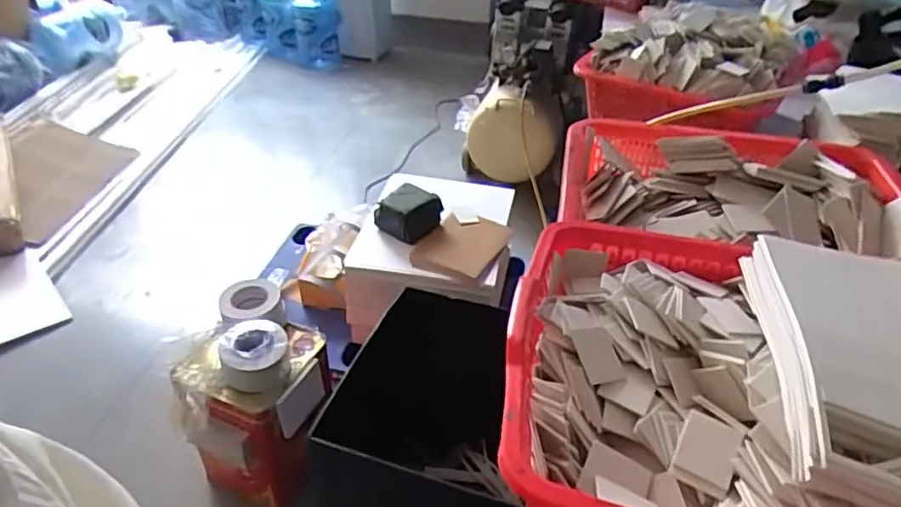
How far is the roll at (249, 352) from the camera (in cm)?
121.8
